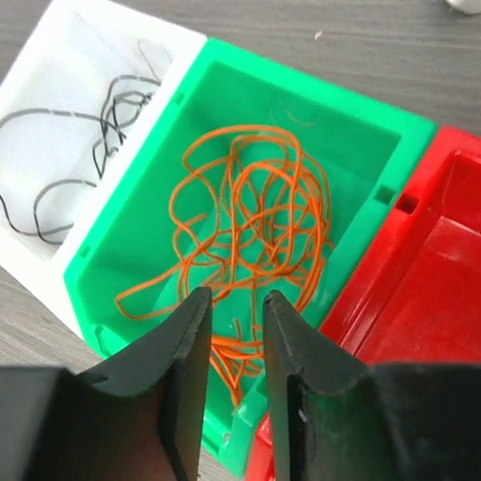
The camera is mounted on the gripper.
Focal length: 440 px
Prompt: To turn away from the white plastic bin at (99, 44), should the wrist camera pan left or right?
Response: right

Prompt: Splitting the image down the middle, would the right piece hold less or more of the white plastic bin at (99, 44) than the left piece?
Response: less

